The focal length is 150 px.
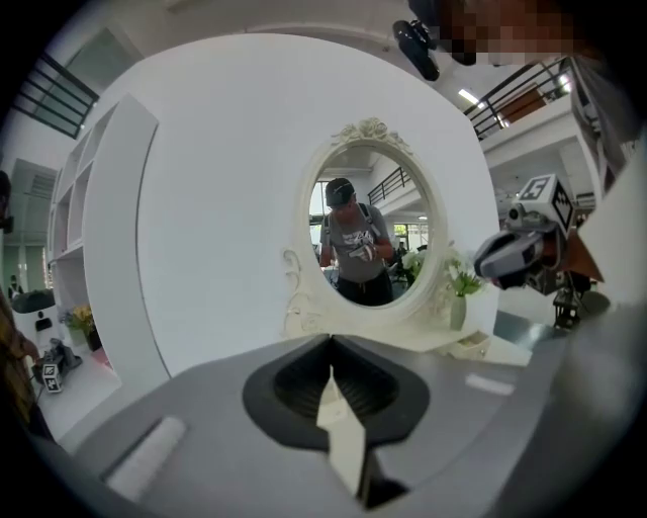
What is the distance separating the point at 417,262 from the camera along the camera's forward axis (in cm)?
53.6

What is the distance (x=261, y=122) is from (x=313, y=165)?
28.5 cm

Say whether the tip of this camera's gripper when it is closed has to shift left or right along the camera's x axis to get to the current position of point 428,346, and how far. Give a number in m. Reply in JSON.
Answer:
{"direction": "right", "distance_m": 0.331}

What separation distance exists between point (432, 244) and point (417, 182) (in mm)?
245

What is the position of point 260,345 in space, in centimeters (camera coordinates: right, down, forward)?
(-21.9, 28.5, 44.3)

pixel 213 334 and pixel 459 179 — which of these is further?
pixel 459 179

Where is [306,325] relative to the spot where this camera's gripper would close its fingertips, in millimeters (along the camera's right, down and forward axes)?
(-68, 147, 331)

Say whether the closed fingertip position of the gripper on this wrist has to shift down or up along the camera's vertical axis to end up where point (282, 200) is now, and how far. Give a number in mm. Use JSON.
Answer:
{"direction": "up", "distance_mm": 229}

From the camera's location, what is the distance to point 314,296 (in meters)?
0.44

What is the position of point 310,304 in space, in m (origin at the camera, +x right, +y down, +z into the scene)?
(-0.047, 0.133, 0.444)

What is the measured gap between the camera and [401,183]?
1.677ft

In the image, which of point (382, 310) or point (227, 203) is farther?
point (382, 310)

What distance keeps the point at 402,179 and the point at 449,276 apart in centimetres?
41.4

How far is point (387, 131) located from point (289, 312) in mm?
708

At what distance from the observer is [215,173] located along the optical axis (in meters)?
0.41

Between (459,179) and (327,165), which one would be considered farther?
(459,179)

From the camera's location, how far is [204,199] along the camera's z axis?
1.358 ft

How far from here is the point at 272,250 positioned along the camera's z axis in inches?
16.96

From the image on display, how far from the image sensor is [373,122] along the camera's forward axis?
0.41m

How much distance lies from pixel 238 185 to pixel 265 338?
0.50 meters

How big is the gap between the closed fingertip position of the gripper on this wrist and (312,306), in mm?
349

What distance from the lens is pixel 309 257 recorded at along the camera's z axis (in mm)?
430

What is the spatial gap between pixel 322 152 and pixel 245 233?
351mm

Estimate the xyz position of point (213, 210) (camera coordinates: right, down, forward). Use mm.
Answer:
(-366, -159, 418)

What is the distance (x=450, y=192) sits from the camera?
1.767ft
